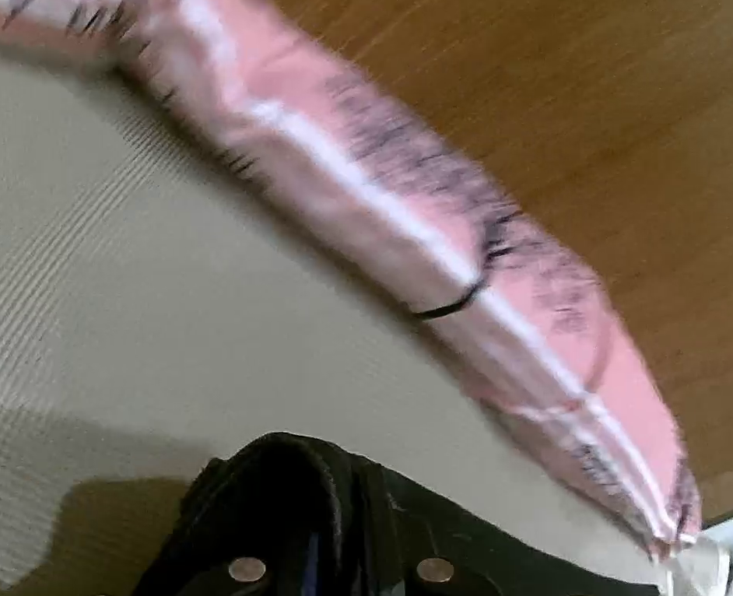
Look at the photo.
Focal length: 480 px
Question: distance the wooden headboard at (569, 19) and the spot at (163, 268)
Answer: 37.8 cm

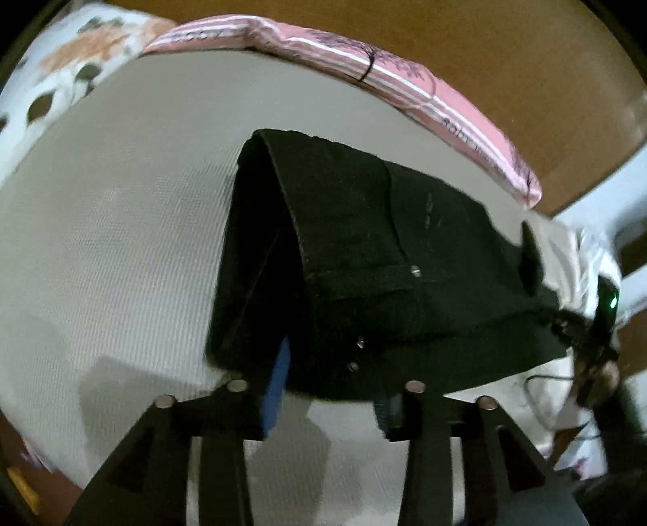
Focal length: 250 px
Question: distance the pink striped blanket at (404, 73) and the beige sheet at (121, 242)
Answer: 52.8 cm

